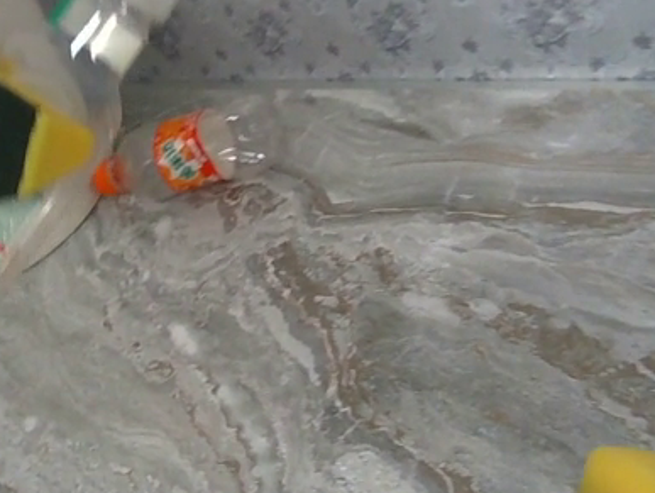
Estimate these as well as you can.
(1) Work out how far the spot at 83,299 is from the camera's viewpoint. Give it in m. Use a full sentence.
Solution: The z-distance from the camera to the spot at 83,299 is 0.472 meters.
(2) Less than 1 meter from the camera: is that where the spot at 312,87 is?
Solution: yes
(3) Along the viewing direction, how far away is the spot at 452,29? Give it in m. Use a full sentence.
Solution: The distance from the camera to the spot at 452,29 is 0.514 meters.
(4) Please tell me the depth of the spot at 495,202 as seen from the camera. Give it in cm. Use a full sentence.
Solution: From where the picture was taken, the spot at 495,202 is about 43.2 centimeters away.
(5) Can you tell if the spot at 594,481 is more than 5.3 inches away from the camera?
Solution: no
